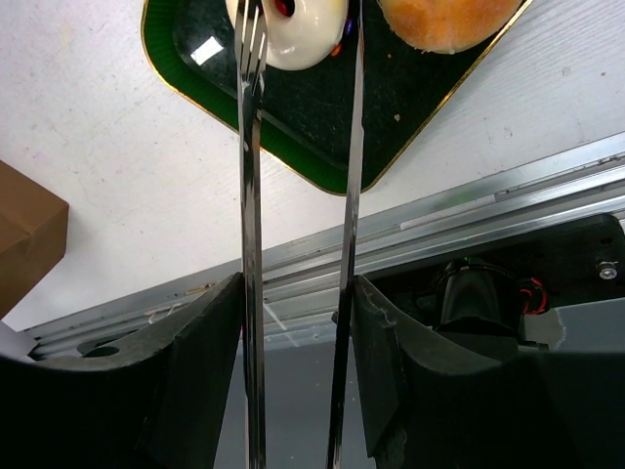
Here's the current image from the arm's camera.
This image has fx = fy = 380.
### To give the donut at [293, 29] more sideways clearance from the golden bun at [444, 20], which way should the donut at [293, 29] be slid in the image, right or left?
A) left B) right
A

### From the camera's angle, does the donut at [293, 29] head right if it's pushed away from the golden bun at [444, 20]?
A) no B) yes
A

